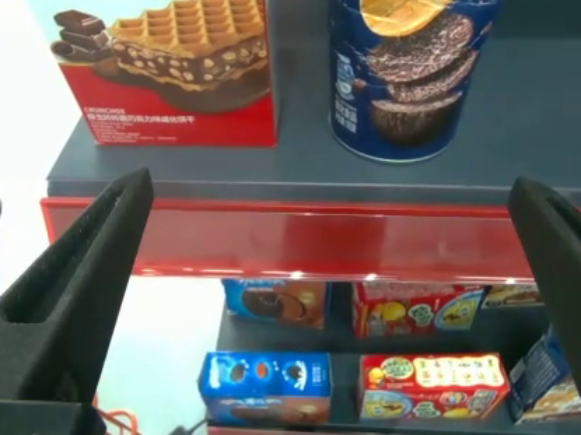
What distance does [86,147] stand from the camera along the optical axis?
0.777ft

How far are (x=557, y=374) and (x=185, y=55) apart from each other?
435 millimetres

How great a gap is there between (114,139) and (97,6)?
0.069 metres

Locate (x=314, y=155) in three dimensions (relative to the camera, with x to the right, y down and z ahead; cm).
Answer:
(1.2, -3.1, 22.9)

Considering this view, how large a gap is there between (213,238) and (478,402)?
0.398 meters

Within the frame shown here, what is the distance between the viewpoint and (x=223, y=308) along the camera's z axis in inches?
24.03

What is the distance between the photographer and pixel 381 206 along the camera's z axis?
215 millimetres

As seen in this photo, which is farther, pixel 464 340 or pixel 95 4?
pixel 464 340

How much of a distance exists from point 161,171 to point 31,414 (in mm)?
171

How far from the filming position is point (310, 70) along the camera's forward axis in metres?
0.276

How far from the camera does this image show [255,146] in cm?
23.4

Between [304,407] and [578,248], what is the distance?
0.435 m

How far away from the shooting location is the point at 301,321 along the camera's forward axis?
58.5 cm

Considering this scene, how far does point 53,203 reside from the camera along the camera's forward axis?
22.5 centimetres

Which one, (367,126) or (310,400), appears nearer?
(367,126)

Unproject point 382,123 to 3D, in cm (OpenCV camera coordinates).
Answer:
(4.3, -4.3, 21.1)

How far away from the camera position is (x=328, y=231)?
21.9 centimetres

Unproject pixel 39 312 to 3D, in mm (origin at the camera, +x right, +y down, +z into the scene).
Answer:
(-46, 18, 85)

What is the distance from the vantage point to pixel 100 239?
99mm

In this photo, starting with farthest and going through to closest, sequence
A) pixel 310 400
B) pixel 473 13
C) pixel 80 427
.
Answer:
pixel 310 400 > pixel 473 13 > pixel 80 427

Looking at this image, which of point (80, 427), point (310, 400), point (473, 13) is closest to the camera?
point (80, 427)

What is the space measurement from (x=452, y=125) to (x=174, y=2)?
5.40 inches

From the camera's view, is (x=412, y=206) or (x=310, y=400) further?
(x=310, y=400)
